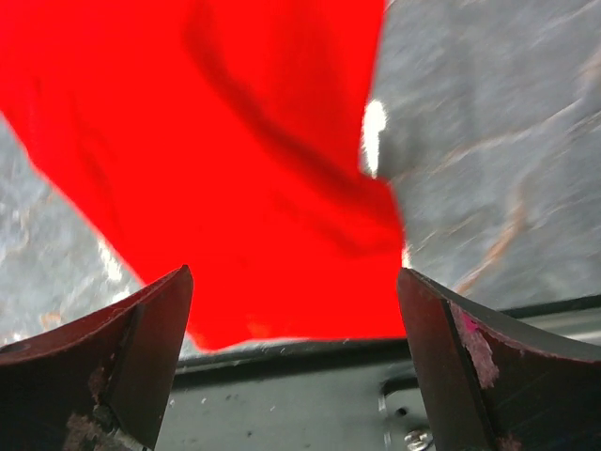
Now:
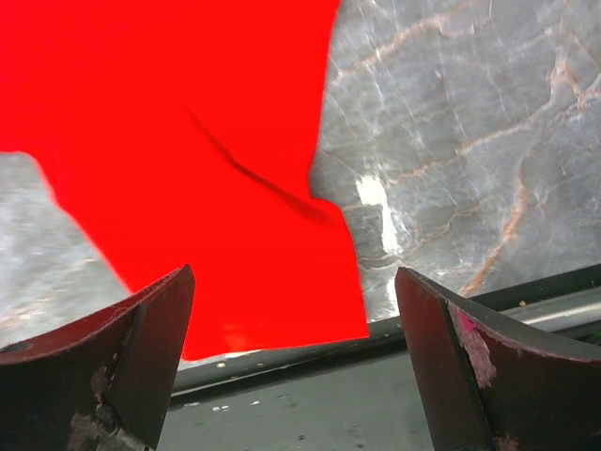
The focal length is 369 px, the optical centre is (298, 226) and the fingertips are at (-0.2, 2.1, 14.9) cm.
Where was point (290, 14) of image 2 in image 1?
out of view
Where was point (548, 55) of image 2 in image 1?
[585, 40]
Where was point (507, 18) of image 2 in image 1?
out of view
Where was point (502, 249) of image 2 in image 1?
[484, 272]
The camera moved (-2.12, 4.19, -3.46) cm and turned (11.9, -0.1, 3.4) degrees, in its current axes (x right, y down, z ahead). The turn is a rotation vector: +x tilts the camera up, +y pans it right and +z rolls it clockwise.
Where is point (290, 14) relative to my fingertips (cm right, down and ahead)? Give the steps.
Match in image 1: out of view, so can't triangulate
Depth ≈ 20.2 cm
Right of the camera = (x - centre x) * depth / focal length = (290 - 298) * 20.2 / 369 = -0.4 cm
Down from the camera = (y - centre y) * depth / focal length = (14 - 226) * 20.2 / 369 = -11.6 cm
Offset = (right, down, depth) - fingertips = (-0.4, -11.6, 20.2) - (-0.2, 2.1, 14.9) = (-0.2, -13.7, 5.3) cm
Is that point where the fingertips would close? no
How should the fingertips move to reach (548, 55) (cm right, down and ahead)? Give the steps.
Match in image 1: (585, 40)
Lens distortion: small
Without the rotation = (585, 40) rotated by (-11.9, 0.1, -3.4) degrees = (554, 113)
Shift in y = 113 - 55 = 58 px
Pixels from centre = 113 - 226 = -113 px
Depth = (focal length * move down - pixels from centre * move ahead) / shift = (369 * 4.19 - (-113) * (-3.46)) / 58 = (1546.11 - 390.98) / 58 = 1155.13 / 58 = 19.9 cm
Right of the camera ≈ 13.7 cm
Down from the camera ≈ -9.4 cm
Offset = (right, down, depth) - fingertips = (13.7, -9.4, 19.9) - (-0.2, 2.1, 14.9) = (13.9, -11.5, 5.0) cm
Is that point where the fingertips would close? no
